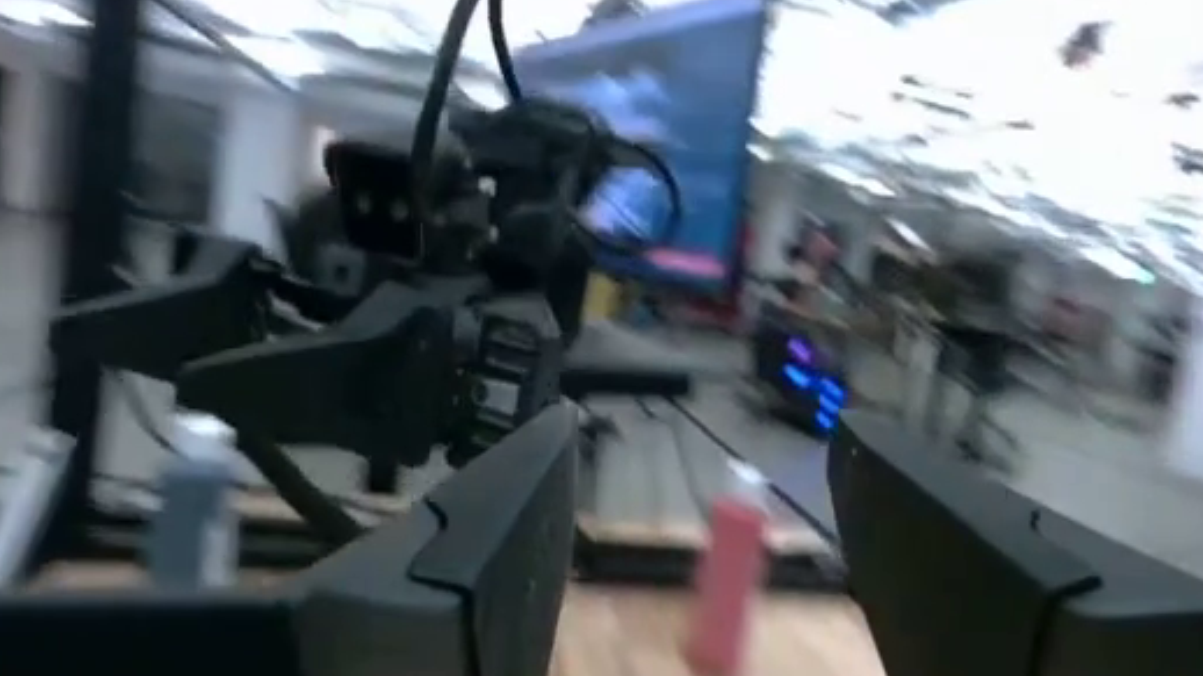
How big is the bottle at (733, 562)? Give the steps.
True span: about 17.2 cm
Opposite edges: (711, 675), (752, 468)
Span in the image = sqrt((752 - 711)^2 + (675 - 468)^2) = 211 px
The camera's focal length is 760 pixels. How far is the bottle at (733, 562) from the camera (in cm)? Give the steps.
Depth = focal length * true span / span in the image = 760 * 17.2 / 211 = 62.0 cm
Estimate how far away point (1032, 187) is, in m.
5.399
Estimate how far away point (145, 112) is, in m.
0.589
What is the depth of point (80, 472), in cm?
59.9
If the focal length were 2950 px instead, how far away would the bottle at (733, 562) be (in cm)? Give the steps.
Depth = focal length * true span / span in the image = 2950 * 17.2 / 211 = 240.5 cm
